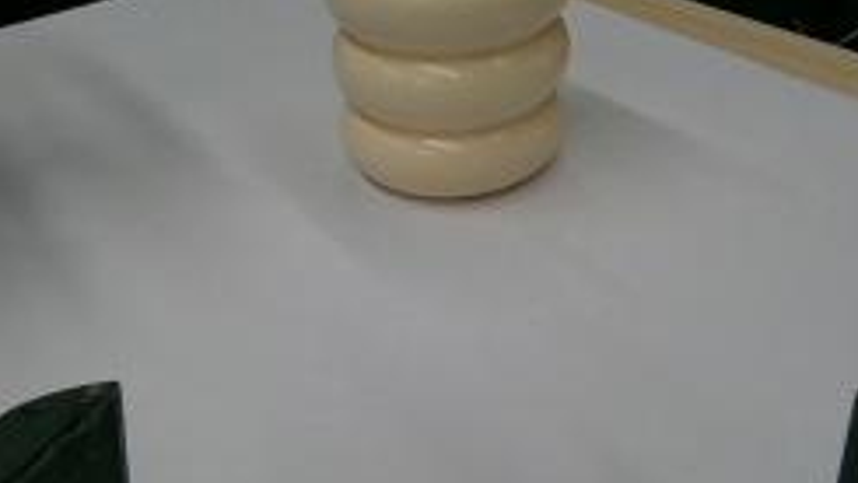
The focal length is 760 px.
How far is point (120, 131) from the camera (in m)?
0.405
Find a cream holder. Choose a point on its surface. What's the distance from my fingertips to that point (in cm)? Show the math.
Where the fingertips would meet: pixel (462, 397), depth ≈ 11.2 cm
Cream holder: pixel (446, 1), depth ≈ 27.7 cm
Ahead = object depth - fingertip depth = 27.7 - 11.2 = 16.5 cm
Right of the fingertips ≈ 0.7 cm
Down from the fingertips ≈ -13.5 cm
Total distance = sqrt(ahead^2 + right^2 + down^2) = sqrt(16.5^2 + 0.7^2 + (-13.5)^2) = 21.3 cm
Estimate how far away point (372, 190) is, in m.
0.347
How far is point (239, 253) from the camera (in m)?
0.320
